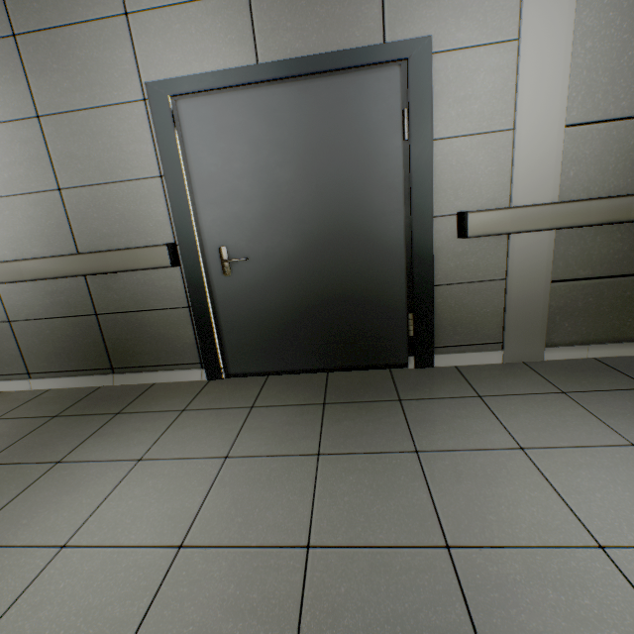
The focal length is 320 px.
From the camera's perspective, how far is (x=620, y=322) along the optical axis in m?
2.32

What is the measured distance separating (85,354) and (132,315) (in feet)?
1.98

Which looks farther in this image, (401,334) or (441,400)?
(401,334)

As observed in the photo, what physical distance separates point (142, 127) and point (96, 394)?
2.11 meters

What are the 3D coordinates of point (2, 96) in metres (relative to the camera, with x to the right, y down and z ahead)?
(-2.23, -1.56, 2.25)

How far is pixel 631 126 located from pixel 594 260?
833mm

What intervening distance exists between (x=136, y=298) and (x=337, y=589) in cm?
241

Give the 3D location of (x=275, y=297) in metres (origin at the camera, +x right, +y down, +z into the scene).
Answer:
(-0.32, -0.15, 2.46)

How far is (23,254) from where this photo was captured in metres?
2.55

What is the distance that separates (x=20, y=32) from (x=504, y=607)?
3.95m

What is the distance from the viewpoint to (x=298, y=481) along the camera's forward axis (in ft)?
4.88

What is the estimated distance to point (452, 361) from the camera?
8.13 feet

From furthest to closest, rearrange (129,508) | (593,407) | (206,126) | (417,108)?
(206,126), (417,108), (593,407), (129,508)

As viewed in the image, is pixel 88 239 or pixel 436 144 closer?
pixel 436 144

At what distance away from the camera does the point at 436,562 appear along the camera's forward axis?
1.08 m

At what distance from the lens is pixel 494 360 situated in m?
2.45

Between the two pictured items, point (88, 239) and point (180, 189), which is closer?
point (180, 189)

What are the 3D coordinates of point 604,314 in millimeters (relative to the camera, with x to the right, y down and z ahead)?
(2099, -18, 2312)

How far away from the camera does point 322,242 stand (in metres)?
2.32

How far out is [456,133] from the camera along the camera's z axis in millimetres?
2078

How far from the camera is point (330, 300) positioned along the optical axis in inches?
95.6

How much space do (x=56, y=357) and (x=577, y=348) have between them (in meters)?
4.26

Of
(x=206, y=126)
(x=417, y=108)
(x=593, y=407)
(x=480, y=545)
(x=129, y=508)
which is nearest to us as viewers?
(x=480, y=545)
